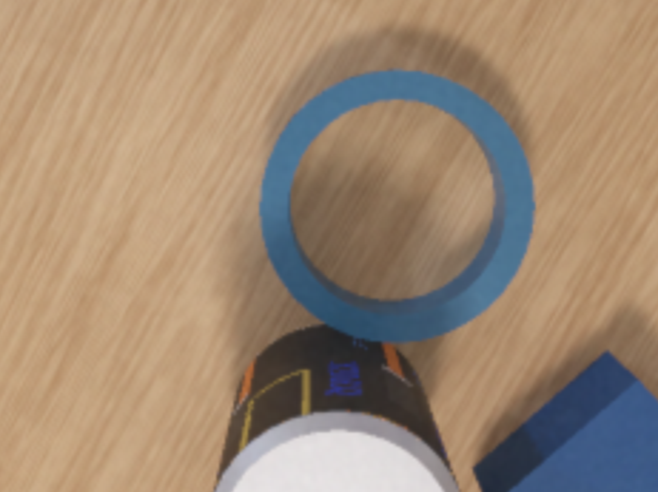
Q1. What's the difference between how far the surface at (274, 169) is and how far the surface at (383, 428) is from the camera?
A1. Approx. 7.1 centimeters

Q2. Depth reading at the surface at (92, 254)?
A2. Approx. 39.3 centimeters

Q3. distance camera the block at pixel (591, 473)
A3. Approx. 36.9 centimeters

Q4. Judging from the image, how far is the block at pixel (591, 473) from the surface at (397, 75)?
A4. Approx. 15.3 centimeters

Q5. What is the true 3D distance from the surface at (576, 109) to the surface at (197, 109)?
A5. Approx. 13.9 centimeters

